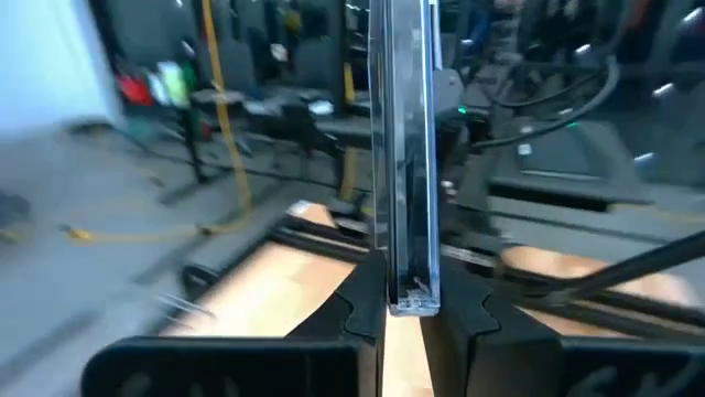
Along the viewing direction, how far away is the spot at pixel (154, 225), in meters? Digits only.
2.494
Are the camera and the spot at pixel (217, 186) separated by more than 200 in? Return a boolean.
false
